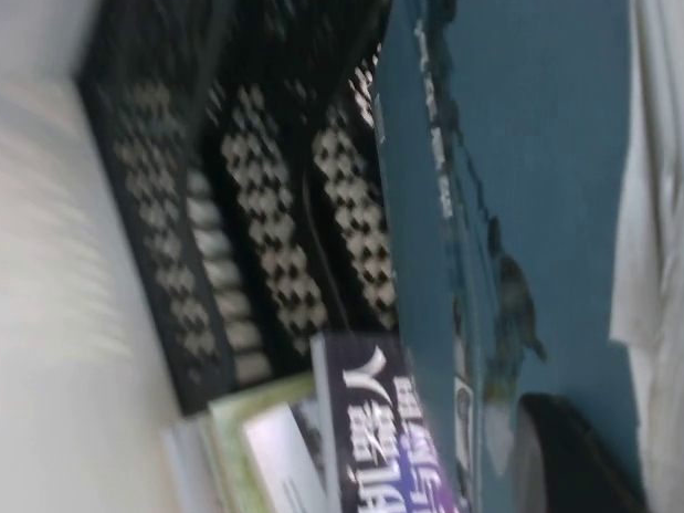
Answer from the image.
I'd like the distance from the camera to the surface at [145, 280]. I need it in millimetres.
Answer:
around 482 mm
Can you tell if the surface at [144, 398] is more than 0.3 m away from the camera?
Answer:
yep
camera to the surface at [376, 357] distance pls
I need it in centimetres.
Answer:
around 39.8 cm
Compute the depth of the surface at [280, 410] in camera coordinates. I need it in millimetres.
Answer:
around 374 mm
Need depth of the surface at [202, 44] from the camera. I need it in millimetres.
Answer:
around 349 mm
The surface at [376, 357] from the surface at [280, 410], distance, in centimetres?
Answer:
around 6.6 cm
